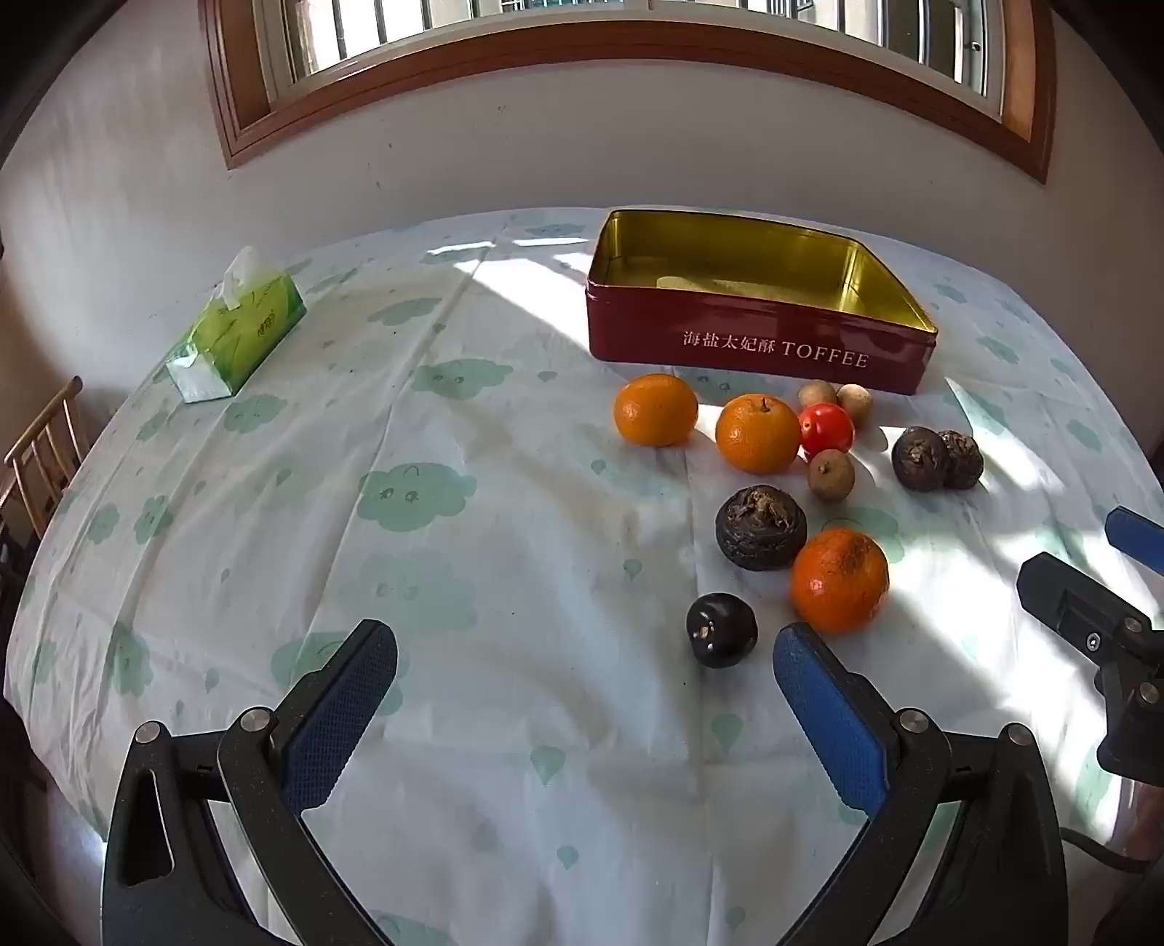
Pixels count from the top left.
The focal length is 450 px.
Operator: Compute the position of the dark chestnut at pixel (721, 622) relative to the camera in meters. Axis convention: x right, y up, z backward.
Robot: [0.047, -0.045, -0.144]
